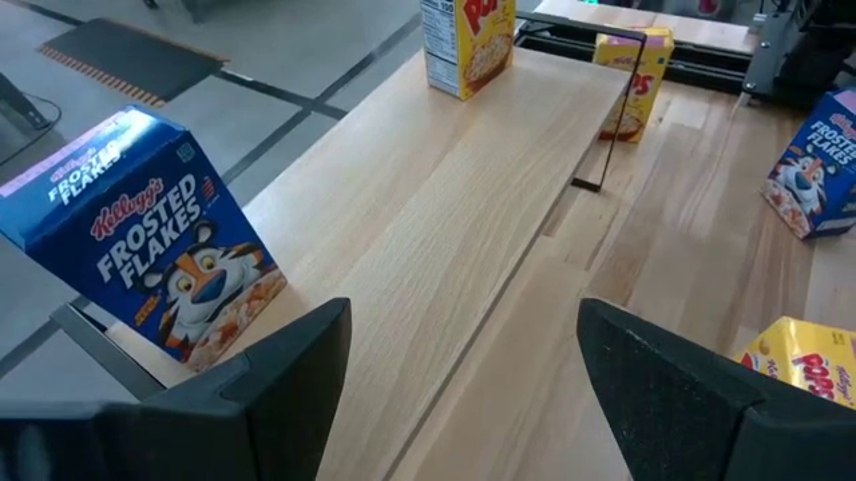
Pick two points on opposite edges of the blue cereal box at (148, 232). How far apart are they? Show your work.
Physical size ≈ 12.2 cm
Edge pixels: (61, 150), (247, 324)
Size in pixels = √((247 - 61)² + (324 - 150)²) = 255 px
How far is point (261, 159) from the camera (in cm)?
193.1
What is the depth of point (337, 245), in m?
0.29
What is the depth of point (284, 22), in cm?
277.4
